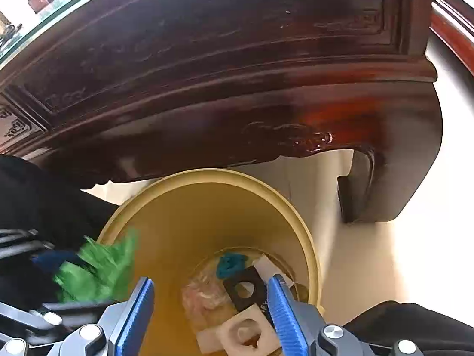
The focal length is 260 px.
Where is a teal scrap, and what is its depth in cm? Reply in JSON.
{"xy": [232, 264], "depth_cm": 52.6}
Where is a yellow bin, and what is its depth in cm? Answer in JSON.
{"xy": [176, 219], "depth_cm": 40.2}
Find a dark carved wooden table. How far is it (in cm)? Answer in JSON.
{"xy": [210, 68], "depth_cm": 22.6}
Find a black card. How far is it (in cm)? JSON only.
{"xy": [245, 292], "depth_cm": 49.5}
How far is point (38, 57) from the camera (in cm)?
18.8
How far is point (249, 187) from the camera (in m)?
0.30
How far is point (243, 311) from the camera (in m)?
0.47
